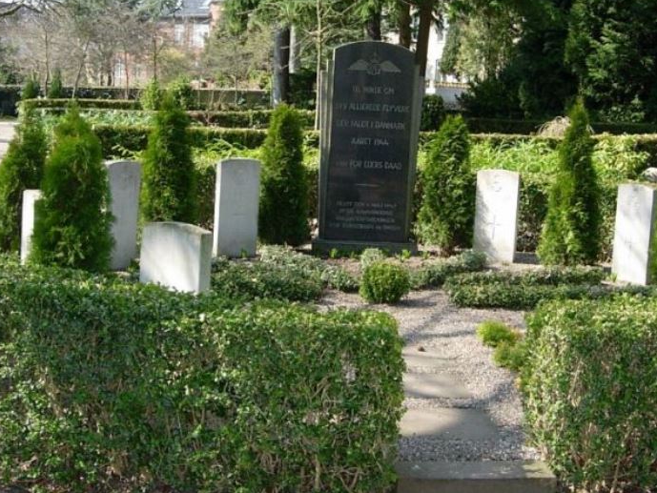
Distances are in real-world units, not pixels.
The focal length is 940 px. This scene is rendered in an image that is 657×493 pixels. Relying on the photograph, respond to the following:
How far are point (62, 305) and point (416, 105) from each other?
7.96 metres

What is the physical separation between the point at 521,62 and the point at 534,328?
1160 inches

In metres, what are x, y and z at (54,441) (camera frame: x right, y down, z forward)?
(-1.35, 0.96, 4.70)

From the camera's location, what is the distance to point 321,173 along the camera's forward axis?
12.1 meters

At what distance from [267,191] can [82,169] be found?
14.8ft

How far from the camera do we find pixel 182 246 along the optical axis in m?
6.98

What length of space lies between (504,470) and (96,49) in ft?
159

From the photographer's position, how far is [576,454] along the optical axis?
4.76 m

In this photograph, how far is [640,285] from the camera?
9851mm

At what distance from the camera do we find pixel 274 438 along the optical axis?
4447 millimetres

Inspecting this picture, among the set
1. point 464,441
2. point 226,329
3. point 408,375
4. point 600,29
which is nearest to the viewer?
point 226,329

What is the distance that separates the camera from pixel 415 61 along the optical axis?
476 inches

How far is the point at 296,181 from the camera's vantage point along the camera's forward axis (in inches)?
478

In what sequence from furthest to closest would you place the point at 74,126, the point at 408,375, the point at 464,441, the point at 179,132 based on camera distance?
the point at 179,132 → the point at 74,126 → the point at 408,375 → the point at 464,441

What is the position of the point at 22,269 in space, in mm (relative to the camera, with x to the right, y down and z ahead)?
(-1642, 122, 5122)

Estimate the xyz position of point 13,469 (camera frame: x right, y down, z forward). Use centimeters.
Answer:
(-159, 113, 484)

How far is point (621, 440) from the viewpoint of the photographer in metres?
4.72

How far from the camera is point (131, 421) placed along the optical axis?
4.58 m

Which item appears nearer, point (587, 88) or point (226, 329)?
point (226, 329)

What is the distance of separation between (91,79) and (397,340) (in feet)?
188

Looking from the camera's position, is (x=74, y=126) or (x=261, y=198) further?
(x=261, y=198)

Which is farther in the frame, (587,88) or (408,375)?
(587,88)

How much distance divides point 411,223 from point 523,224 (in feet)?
5.18
